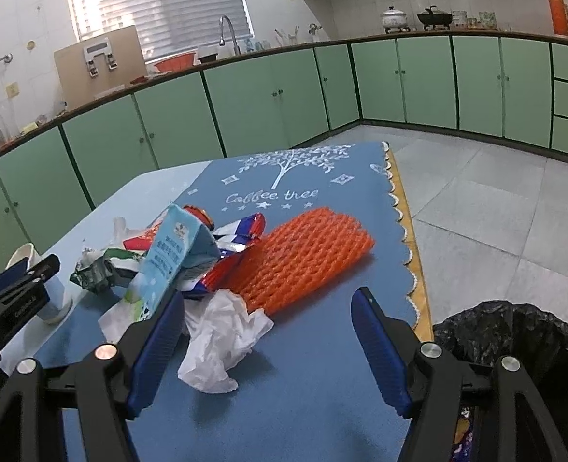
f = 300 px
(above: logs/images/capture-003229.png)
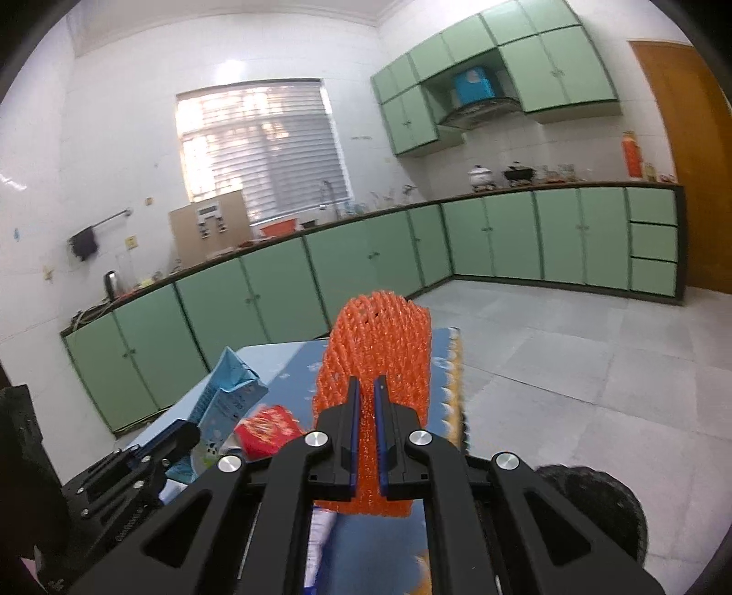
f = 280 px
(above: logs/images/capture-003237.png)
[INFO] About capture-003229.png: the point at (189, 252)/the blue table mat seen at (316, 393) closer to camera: the blue table mat seen at (316, 393)
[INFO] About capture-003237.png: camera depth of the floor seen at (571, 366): 99.0 cm
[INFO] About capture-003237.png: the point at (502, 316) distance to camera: 164.9 cm
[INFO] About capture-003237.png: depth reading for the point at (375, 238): 209.2 cm
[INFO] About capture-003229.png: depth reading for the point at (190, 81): 151.5 cm
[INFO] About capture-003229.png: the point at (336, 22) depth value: 262.0 cm
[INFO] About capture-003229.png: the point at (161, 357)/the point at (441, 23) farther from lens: the point at (441, 23)
